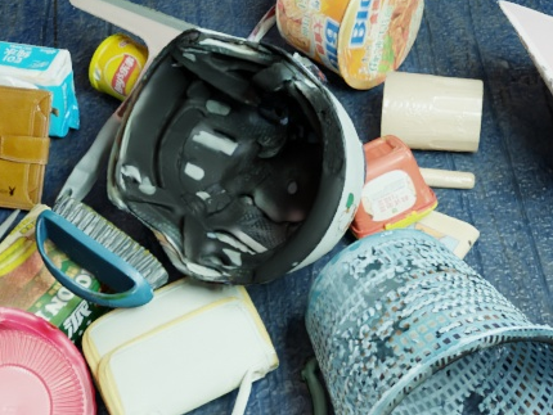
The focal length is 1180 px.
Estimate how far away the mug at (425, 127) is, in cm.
126.1
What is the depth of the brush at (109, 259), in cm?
111.0
